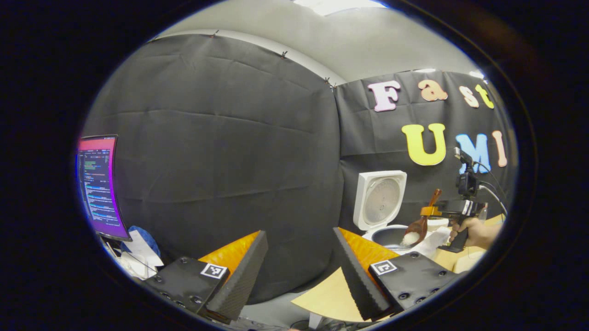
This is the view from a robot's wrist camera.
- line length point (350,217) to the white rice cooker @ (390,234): 62 centimetres
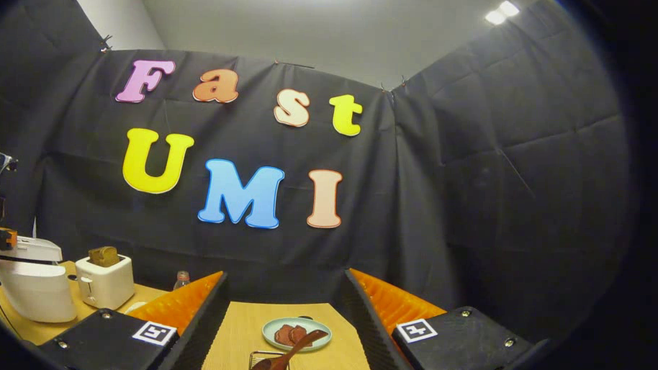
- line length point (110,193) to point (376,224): 124 centimetres
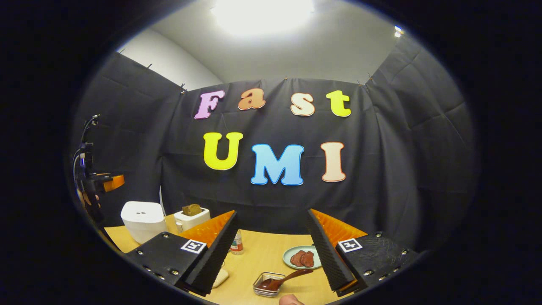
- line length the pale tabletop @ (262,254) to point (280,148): 73 centimetres
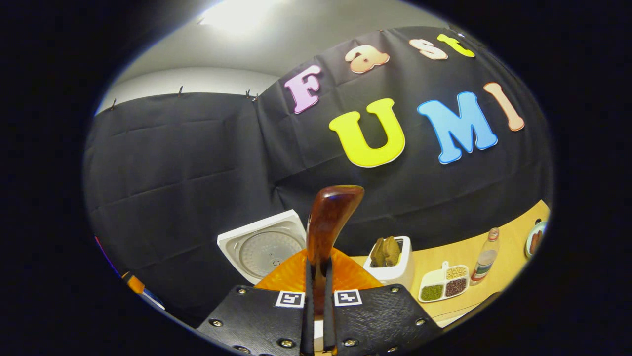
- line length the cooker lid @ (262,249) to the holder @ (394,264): 35 centimetres
